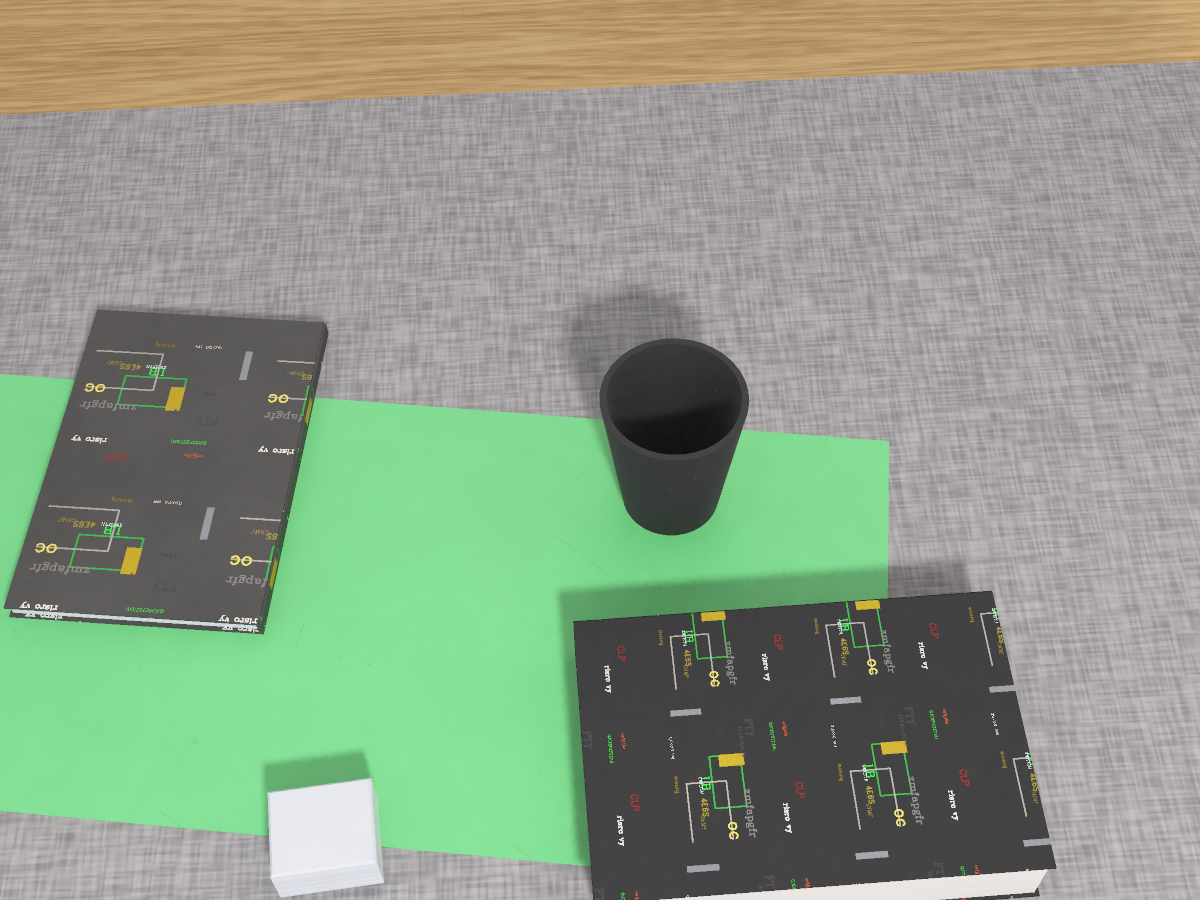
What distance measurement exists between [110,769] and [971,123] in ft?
1.843

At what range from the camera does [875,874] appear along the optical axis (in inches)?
25.93

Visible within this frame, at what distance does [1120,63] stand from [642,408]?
1.653 metres

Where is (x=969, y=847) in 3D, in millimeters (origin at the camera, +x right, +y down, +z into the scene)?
(146, 157, 664)

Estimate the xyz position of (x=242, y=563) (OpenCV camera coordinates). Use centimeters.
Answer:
(-16.3, 5.2, 76.9)

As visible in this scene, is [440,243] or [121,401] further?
[440,243]

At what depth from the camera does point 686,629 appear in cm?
72.0

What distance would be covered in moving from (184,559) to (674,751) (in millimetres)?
247

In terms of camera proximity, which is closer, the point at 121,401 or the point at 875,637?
the point at 875,637

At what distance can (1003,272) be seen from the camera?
0.869m

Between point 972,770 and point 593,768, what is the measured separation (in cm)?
15.4

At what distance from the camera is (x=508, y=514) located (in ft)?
2.599

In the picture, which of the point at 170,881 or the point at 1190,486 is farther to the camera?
the point at 1190,486

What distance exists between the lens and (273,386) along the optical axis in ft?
2.703

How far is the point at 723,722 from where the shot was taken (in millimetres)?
695

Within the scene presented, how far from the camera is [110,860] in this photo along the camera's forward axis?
702 mm

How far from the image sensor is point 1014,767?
26.87 inches
